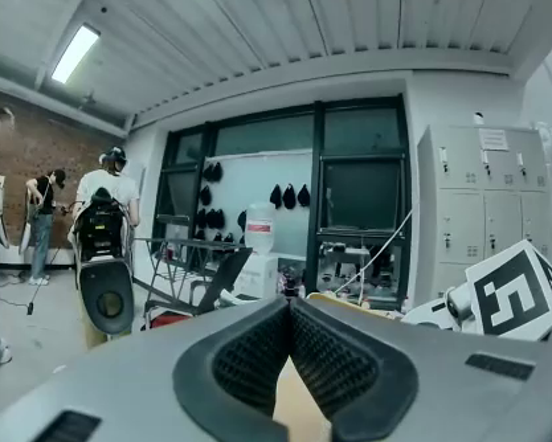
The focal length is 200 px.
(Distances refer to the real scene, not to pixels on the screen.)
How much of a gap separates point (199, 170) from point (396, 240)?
119.95 inches

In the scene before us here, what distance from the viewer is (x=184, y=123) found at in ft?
10.972

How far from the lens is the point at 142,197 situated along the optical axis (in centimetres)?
335.1

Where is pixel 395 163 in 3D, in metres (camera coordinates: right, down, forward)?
(1.415, -0.670, 2.081)

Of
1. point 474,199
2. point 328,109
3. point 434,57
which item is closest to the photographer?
point 474,199

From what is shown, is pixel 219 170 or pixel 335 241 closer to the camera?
pixel 335 241

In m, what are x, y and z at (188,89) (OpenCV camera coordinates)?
(-1.501, -2.164, 2.815)

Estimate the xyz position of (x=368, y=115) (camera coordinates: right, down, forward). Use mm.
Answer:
(1208, -1373, 2246)

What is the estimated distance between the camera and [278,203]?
8.553 feet

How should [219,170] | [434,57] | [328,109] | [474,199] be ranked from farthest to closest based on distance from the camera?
[219,170] → [328,109] → [434,57] → [474,199]

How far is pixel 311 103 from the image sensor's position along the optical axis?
8.236 ft

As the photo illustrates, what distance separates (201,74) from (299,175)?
84.06 inches

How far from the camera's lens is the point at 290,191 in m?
2.538

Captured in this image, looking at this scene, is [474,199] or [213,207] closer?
[474,199]

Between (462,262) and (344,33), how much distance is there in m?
2.519

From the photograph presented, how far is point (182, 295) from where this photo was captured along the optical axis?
280.1 centimetres

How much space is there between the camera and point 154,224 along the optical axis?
3.629 meters

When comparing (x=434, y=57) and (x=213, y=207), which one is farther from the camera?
(x=213, y=207)

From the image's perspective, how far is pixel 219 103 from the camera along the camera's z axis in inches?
106.42

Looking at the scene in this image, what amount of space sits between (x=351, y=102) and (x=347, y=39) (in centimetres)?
82.2

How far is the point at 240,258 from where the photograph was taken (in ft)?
4.579

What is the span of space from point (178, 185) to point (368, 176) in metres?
3.225

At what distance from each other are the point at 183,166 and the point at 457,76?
4.338 m
